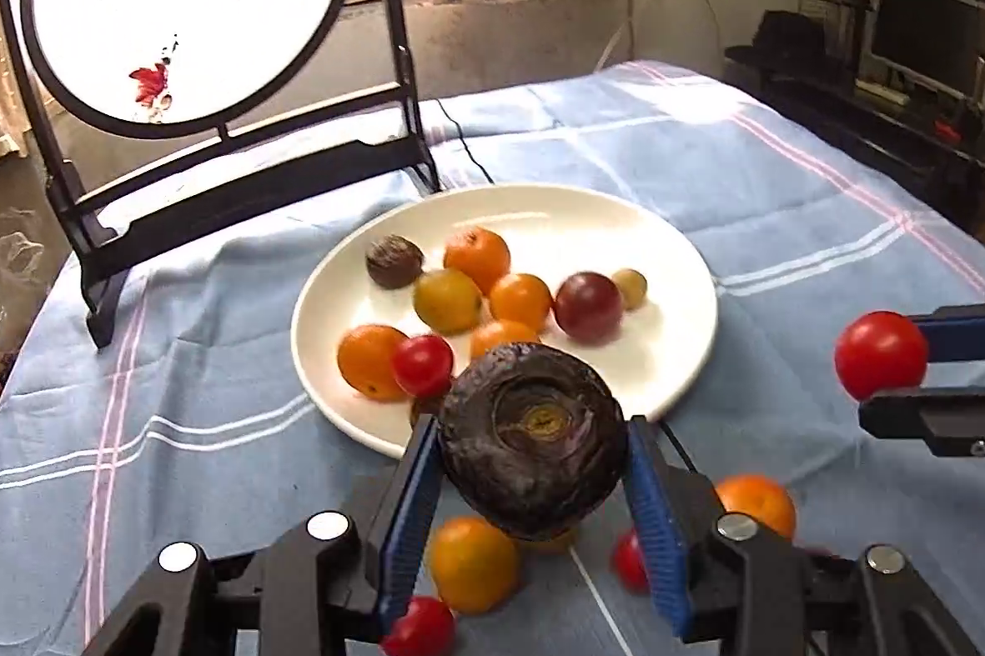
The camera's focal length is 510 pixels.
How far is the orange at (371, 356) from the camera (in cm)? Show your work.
Actual size ≈ 3.9 cm
Edge pixels: (371, 324), (371, 398)
Size in the image = 398 - 324 = 74 px
Depth = focal length * actual size / size in the image = 510 * 3.9 / 74 = 26.9 cm
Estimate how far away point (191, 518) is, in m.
0.21
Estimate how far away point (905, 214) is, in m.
0.38
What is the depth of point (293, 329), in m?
0.28
